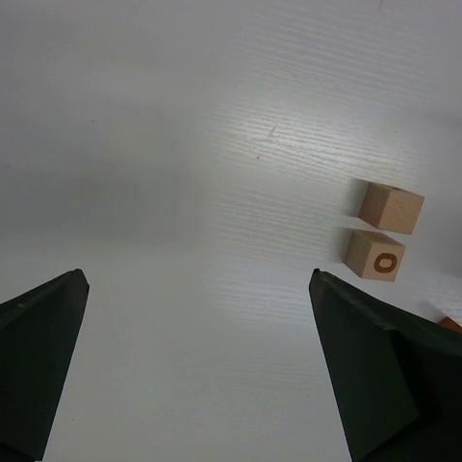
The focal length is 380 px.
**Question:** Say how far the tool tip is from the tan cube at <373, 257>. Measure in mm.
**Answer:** Around 184 millimetres.

